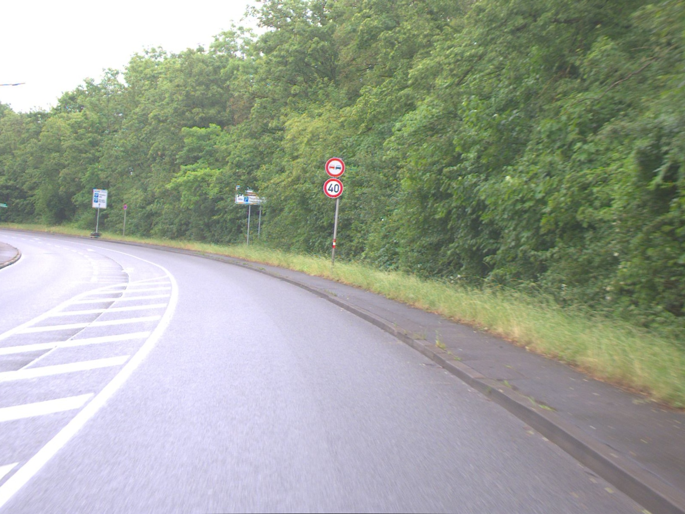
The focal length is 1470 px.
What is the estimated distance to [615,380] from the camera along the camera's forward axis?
1467 cm

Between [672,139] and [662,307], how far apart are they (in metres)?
2.74

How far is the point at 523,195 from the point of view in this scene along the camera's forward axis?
24.9 m

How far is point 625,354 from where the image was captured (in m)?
14.6

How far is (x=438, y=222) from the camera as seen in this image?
128 ft

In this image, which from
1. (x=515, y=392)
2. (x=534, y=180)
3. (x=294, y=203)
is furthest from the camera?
(x=294, y=203)

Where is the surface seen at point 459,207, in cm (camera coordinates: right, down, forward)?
(254, -106, 3188)

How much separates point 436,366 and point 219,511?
923cm

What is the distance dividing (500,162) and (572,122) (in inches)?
192

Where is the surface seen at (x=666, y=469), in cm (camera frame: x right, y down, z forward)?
(197, 128, 897)

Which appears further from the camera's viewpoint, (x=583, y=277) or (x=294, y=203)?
(x=294, y=203)

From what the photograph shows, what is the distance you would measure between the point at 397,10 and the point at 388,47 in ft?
4.94

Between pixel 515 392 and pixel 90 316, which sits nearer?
pixel 515 392

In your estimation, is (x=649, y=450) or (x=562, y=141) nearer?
(x=649, y=450)

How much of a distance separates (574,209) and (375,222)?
24.5 metres

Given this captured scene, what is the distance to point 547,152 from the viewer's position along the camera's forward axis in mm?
26508

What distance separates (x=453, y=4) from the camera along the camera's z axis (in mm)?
48948

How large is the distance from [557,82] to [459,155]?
3165 mm

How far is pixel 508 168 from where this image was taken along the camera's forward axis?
2986 cm

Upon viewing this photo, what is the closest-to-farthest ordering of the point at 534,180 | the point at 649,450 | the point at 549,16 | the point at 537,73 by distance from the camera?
1. the point at 649,450
2. the point at 534,180
3. the point at 549,16
4. the point at 537,73

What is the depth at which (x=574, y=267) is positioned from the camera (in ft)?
75.4

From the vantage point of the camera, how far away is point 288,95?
237ft

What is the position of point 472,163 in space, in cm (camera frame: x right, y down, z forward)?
(268, -193, 3042)
